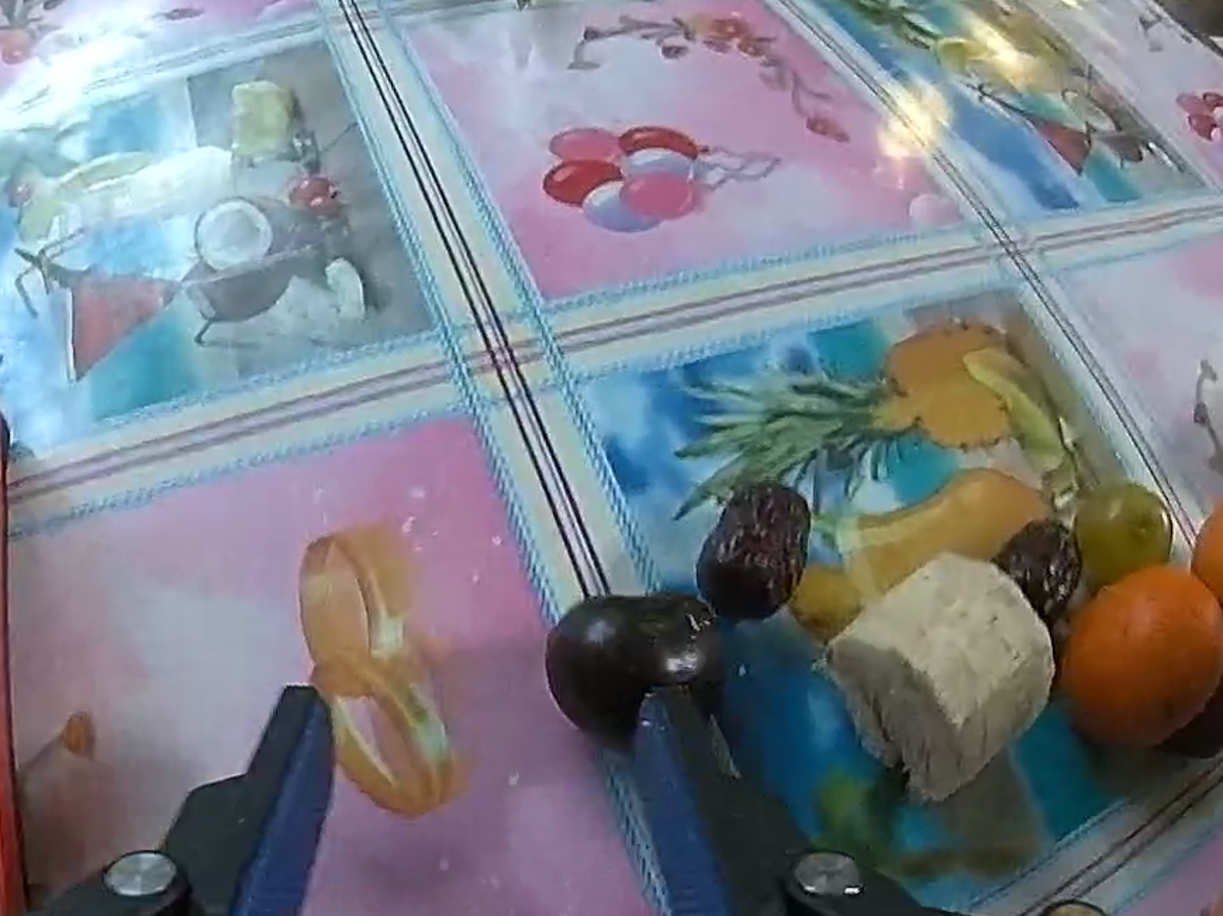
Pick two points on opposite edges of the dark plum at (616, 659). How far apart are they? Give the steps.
Real size ≈ 2.8 cm
Endpoints: (559, 707), (695, 596)
Apparent size = √((695 − 559)² + (707 − 596)²) = 176 px
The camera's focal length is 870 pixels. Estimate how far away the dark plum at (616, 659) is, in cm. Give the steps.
Distance = focal length × real size ÷ apparent size = 870 × 2.8 ÷ 176 = 13.8 cm
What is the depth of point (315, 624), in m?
0.152
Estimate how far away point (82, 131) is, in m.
0.220
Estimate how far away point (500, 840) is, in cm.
13.4
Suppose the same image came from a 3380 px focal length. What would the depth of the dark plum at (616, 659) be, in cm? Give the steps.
Distance = focal length × real size ÷ apparent size = 3380 × 2.8 ÷ 176 = 53.8 cm
